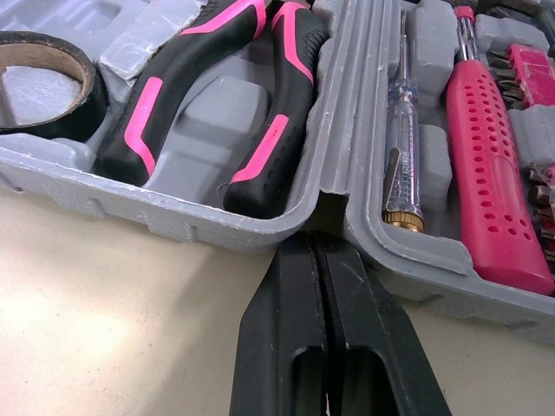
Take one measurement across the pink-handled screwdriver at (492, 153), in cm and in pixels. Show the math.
True size ~ 2.2 cm
Opposite edges: (453, 164), (515, 147)
Size in pixels = sqrt((515 - 453)**2 + (164 - 147)**2) = 64 px
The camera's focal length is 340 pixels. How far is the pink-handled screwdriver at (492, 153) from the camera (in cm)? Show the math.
Depth = focal length * true size / size in pixels = 340 * 2.2 / 64 = 11.7 cm
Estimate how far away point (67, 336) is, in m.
0.081
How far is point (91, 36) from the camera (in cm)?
12.1
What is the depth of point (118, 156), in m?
0.084
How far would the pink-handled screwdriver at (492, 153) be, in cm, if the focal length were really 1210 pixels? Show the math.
Depth = focal length * true size / size in pixels = 1210 * 2.2 / 64 = 41.6 cm
